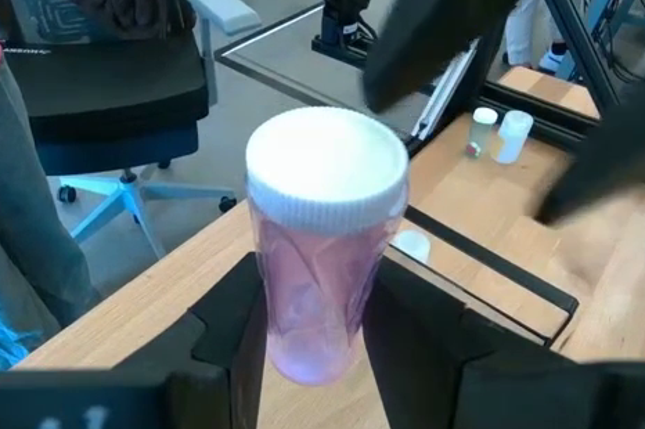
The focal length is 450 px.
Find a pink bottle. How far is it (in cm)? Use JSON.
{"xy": [325, 155], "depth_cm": 7.1}
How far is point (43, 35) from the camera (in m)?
1.276
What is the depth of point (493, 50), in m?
0.609
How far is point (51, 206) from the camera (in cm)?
93.5
